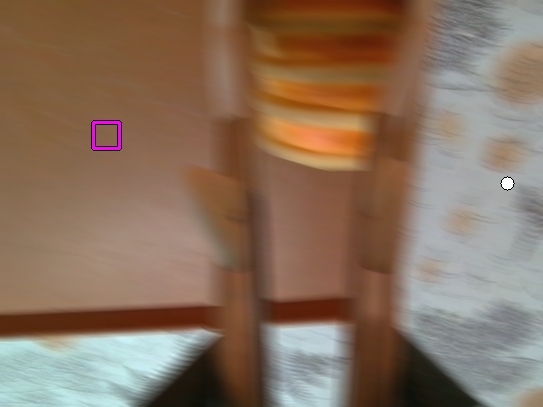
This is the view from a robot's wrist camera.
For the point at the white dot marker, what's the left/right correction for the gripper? 0.113m right
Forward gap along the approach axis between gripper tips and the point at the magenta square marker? 0.103m
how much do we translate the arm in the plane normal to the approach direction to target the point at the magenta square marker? 0.093m left / 0.031m up
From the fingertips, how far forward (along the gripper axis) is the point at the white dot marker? 0.122m
